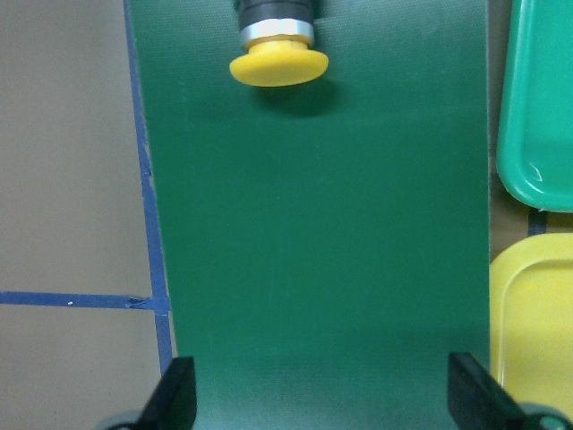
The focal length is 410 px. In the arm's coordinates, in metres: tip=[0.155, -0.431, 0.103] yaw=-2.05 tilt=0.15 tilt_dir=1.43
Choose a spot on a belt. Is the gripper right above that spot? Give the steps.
Belt: at (314, 232)
Going straight down, the gripper lands at: (324, 328)
Error right in the picture ≈ -0.004 m
Error up in the picture ≈ 0.046 m
Picture right, in the arm's axes = (cos(yaw), sin(yaw)) = (cos(-2.05), sin(-2.05)) = (-0.461, -0.887)
Picture up, in the arm's axes = (-sin(yaw), cos(yaw)) = (0.887, -0.461)
Move = error right × picture right + error up × picture up = -0.004 × (-0.461, -0.887) + 0.046 × (0.887, -0.461) = (0.043, -0.018) m
New position = tip + move = (0.155, -0.431) + (0.043, -0.018) = (0.198, -0.449) m
Length of the move = √(0.043² + (-0.018)²) = 0.047 m
Lined up (within 0.02 m)? 0.047 ≥ 0.02, so no
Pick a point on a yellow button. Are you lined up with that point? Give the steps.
Yellow button: at (277, 57)
Going straight down, the gripper lands at: (324, 328)
Error right in the picture ≈ -0.015 m
Error up in the picture ≈ 0.116 m
Picture right, in the arm's axes = (cos(yaw), sin(yaw)) = (cos(-2.05), sin(-2.05)) = (-0.461, -0.887)
Picture up, in the arm's axes = (-sin(yaw), cos(yaw)) = (0.887, -0.461)
Move = error right × picture right + error up × picture up = -0.015 × (-0.461, -0.887) + 0.116 × (0.887, -0.461) = (0.110, -0.040) m
New position = tip + move = (0.155, -0.431) + (0.110, -0.040) = (0.265, -0.471) m
Length of the move = √(0.110² + (-0.040)²) = 0.117 m
Lined up (within 0.02 m)? 0.117 ≥ 0.02, so no
